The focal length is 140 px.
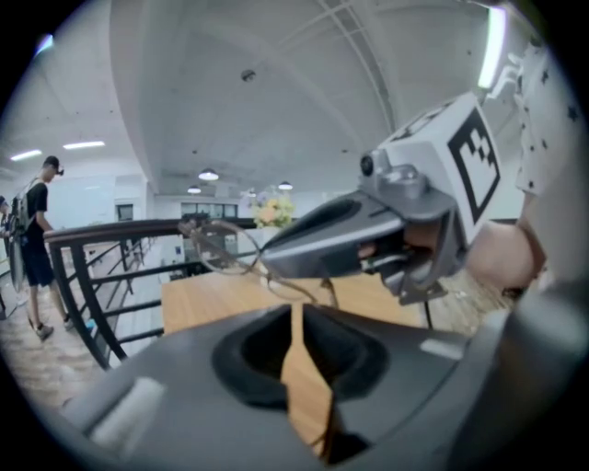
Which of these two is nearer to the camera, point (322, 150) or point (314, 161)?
point (322, 150)

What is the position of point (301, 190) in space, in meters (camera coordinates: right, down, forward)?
(0.236, -1.956, 5.876)

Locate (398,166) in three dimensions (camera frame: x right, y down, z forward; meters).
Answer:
(0.089, -0.060, 0.096)

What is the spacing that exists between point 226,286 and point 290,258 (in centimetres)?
50.6

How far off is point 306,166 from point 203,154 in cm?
372.4

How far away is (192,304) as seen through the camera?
1.158 feet

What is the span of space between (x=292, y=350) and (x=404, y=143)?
1.213 ft

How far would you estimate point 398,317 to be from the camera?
31.5 centimetres

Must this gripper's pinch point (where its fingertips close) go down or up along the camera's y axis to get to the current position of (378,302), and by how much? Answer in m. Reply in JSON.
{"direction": "down", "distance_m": 0.176}

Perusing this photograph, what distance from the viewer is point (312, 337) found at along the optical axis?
0.067 metres

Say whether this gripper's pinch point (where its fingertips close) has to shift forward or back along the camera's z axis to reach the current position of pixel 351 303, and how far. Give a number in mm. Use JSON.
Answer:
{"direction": "forward", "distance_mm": 306}

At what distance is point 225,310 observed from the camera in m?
0.353

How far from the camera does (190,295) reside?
39.3 centimetres

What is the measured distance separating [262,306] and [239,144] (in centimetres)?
451.2

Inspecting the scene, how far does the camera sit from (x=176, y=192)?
4603mm

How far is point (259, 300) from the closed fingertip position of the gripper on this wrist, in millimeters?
377

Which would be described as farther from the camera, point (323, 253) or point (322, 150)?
point (322, 150)

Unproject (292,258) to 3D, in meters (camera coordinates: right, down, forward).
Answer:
(-0.003, 0.017, 0.105)

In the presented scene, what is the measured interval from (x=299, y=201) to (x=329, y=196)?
4.277ft

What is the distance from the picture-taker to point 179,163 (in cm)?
346.2

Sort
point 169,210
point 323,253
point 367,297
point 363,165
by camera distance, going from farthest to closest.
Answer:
1. point 169,210
2. point 367,297
3. point 363,165
4. point 323,253

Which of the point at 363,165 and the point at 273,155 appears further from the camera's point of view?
the point at 273,155

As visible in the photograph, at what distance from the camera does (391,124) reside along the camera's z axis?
242.5 cm

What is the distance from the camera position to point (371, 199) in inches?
4.31

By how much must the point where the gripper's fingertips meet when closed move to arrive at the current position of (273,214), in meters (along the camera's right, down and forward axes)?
(-0.084, -0.124, 0.354)

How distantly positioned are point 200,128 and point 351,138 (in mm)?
4176

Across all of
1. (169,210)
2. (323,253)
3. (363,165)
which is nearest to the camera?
(323,253)
